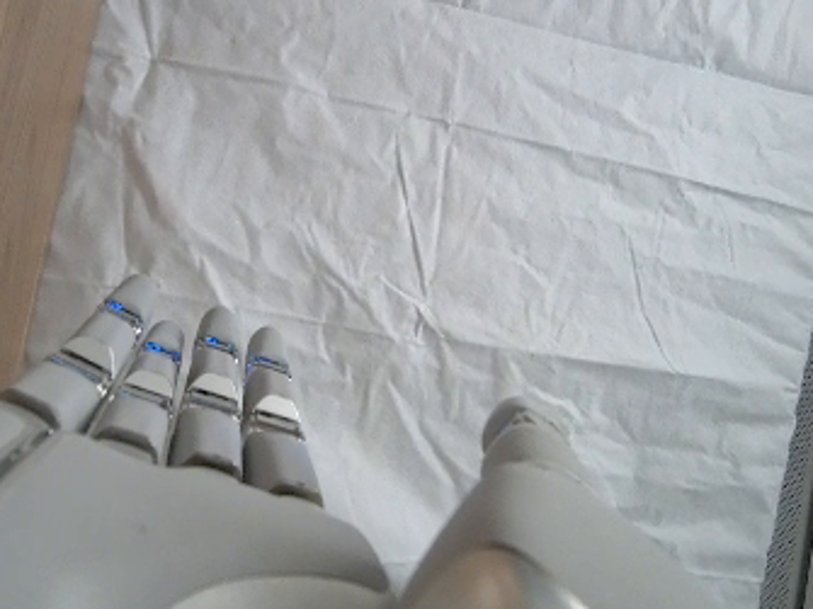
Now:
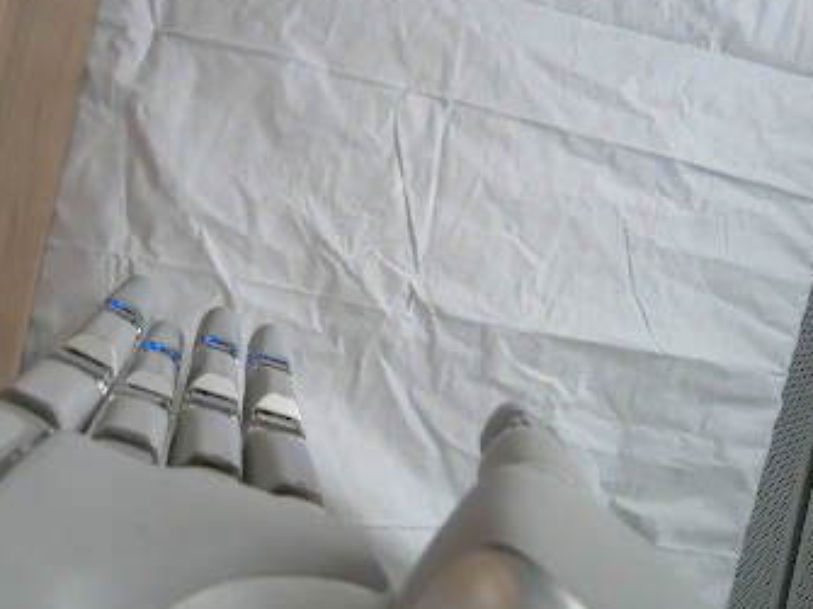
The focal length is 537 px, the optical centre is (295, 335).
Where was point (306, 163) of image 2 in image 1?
[309, 189]
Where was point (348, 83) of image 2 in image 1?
[348, 108]
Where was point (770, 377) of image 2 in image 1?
[783, 393]
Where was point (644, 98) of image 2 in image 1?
[643, 117]
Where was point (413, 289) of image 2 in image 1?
[421, 314]
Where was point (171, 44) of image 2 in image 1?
[168, 73]
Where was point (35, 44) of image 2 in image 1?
[30, 73]
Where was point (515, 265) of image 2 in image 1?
[523, 287]
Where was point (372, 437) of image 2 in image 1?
[383, 469]
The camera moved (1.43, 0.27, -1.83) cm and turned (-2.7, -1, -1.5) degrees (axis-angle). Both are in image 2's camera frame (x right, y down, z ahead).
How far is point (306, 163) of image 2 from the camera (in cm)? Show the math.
Match in image 1: (309, 189)
Lens distortion: small, but non-square pixels can throw off triangulation
Depth by eye ≈ 52.7 cm
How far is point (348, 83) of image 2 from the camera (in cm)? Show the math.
Match in image 1: (348, 108)
Lens distortion: small, but non-square pixels can throw off triangulation
Depth by eye ≈ 53.0 cm
